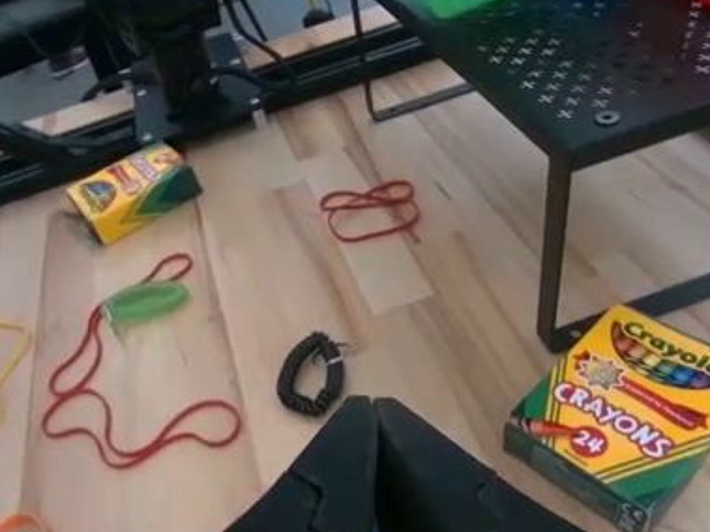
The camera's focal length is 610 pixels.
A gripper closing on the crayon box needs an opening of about 0.075 meters.
